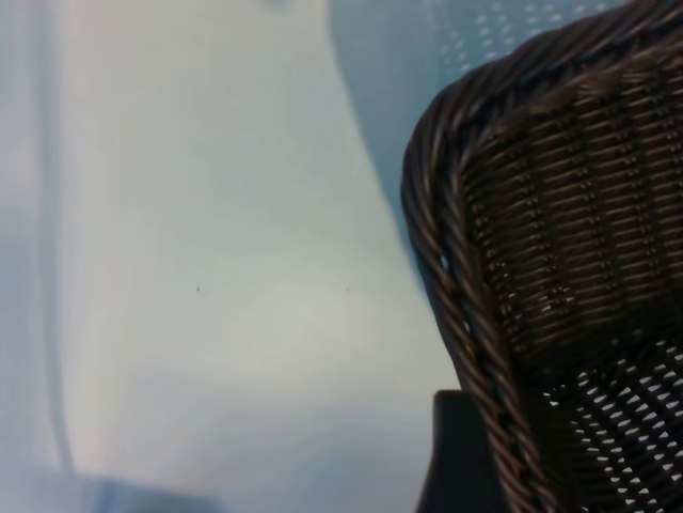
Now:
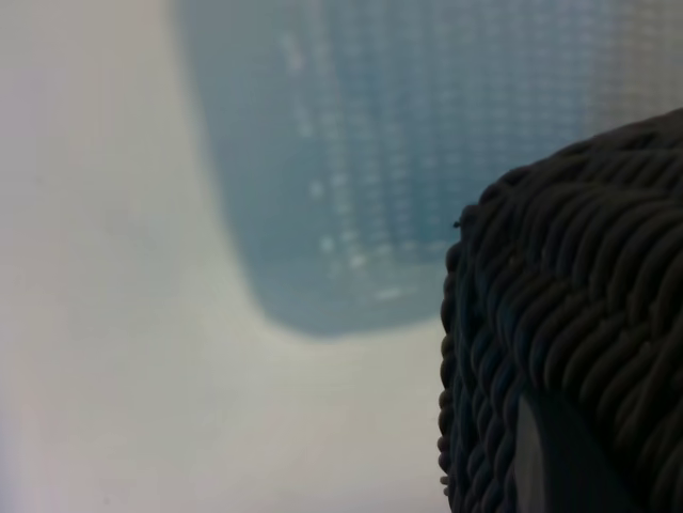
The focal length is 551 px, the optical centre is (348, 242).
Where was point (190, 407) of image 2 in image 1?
[279, 272]
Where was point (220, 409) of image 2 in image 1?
[305, 286]
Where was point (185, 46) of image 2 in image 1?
out of view
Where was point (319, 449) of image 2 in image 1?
[381, 369]
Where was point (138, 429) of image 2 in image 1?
[223, 275]
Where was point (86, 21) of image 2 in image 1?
out of view
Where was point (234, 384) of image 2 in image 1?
[329, 263]
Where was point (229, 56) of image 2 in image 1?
out of view
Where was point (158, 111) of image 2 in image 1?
out of view
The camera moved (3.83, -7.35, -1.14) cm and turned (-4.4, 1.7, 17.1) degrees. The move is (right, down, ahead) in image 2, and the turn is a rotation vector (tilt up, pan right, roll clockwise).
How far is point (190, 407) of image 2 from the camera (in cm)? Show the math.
In image 1: (279, 272)
Lens distortion: small
With the camera's turn undone = (279, 272) rotated by (4.4, -1.7, -17.1) degrees = (268, 252)
Shift in y = 252 − 407 = -155 px
Pixels from centre = 252 − 242 = 10 px
Depth = (focal length × move down − pixels from centre × move ahead) ÷ shift = (551 × (-7.35) − 10 × (-1.14)) ÷ (-155) = (-4049.85 − (-11.4)) ÷ (-155) = -4038.45 ÷ (-155) = 26.1 cm
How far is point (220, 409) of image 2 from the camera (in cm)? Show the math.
In image 1: (305, 286)
Lens distortion: small
With the camera's turn undone = (305, 286) rotated by (4.4, -1.7, -17.1) degrees = (298, 257)
Shift in y = 257 − 409 = -152 px
Pixels from centre = 257 − 242 = 15 px
Depth = (focal length × move down − pixels from centre × move ahead) ÷ shift = (551 × (-7.35) − 15 × (-1.14)) ÷ (-152) = (-4049.85 − (-17.1)) ÷ (-152) = -4032.75 ÷ (-152) = 26.5 cm
